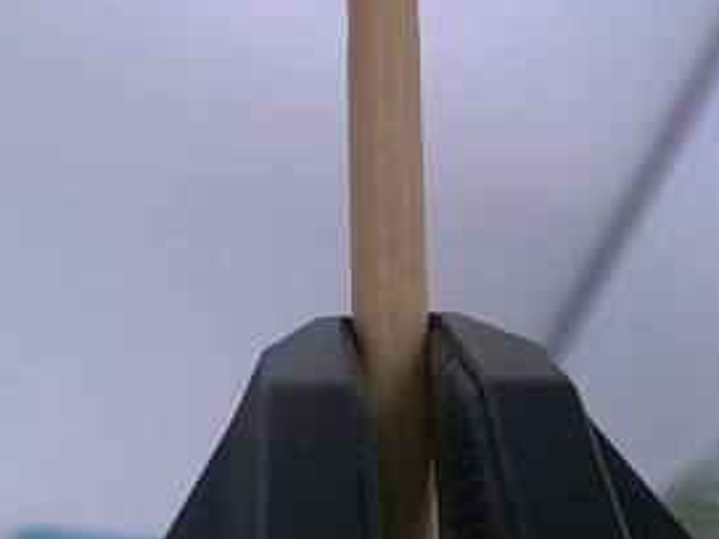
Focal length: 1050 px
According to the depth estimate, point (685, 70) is 78.6 cm from the camera.
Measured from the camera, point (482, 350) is 8.6 cm away.
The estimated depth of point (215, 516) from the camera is 6.9 cm.
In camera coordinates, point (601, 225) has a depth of 79.6 cm.
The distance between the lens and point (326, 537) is 6.4 cm.
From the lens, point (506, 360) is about 8.4 cm away.
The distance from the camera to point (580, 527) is 6.7 cm.
